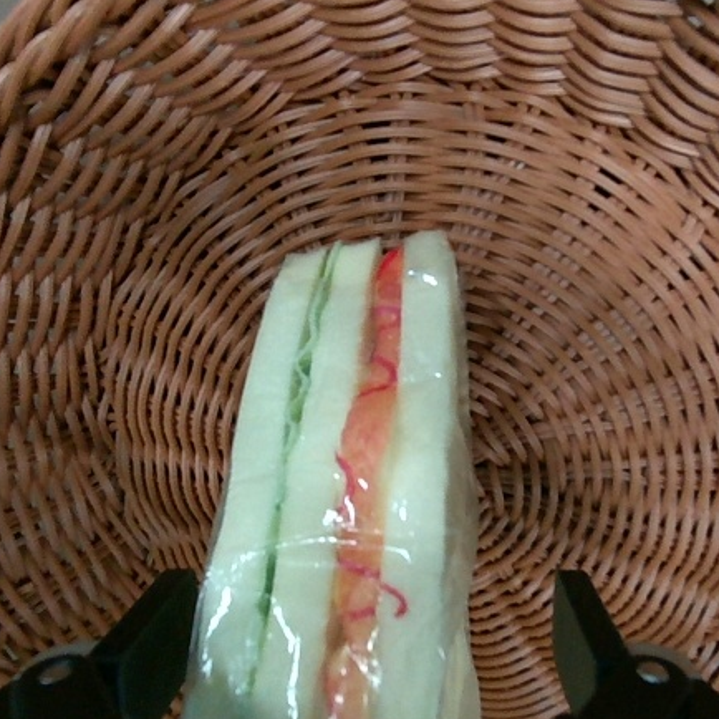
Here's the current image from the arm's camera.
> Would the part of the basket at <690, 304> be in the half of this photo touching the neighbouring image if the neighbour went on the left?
No
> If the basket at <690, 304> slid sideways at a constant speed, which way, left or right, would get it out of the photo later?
Left
